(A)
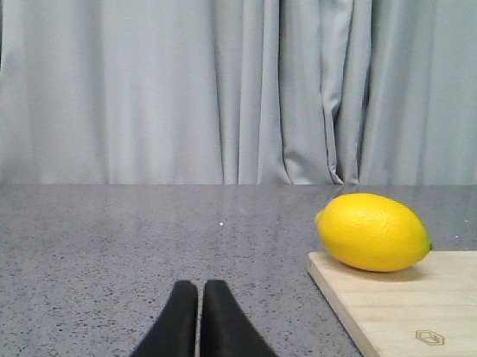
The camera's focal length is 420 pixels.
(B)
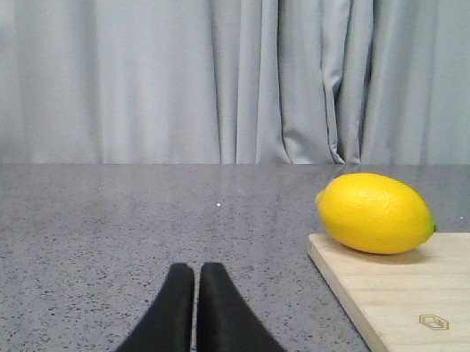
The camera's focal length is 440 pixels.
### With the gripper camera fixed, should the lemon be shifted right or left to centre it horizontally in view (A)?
left

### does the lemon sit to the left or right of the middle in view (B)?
right

